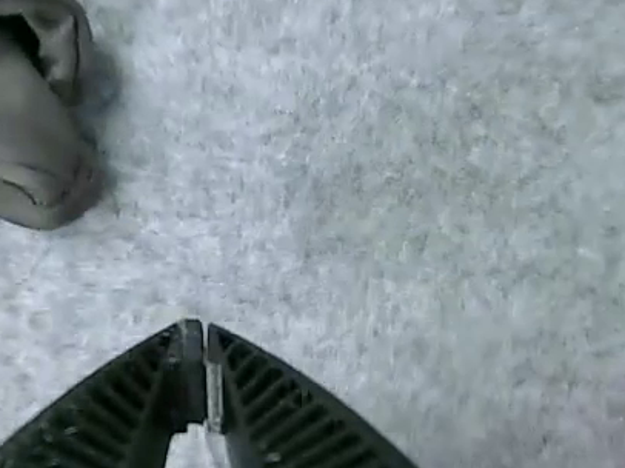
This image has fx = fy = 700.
Give me the depth of pixel (317, 402).
A) 0.8 inches B) 1.4 inches C) 4.2 inches D) 2.4 inches
C) 4.2 inches
Which of these is closer to the viewer: pixel (182, 8) or pixel (464, 434)?
A) pixel (182, 8) B) pixel (464, 434)
A) pixel (182, 8)
Depth estimate for pixel (205, 153), please.
A) 3.1 inches B) 6.7 inches C) 4.6 inches
B) 6.7 inches
What is the distance between the camera and pixel (461, 393)?
A) 5.0 inches B) 11.3 inches C) 7.5 inches
C) 7.5 inches
How far away from the viewer does pixel (268, 22) sit?
A) 3.4 inches B) 25.8 inches C) 13.2 inches D) 6.7 inches
D) 6.7 inches
distance from camera to pixel (621, 80)?
A) 7.2 inches B) 4.7 inches
A) 7.2 inches
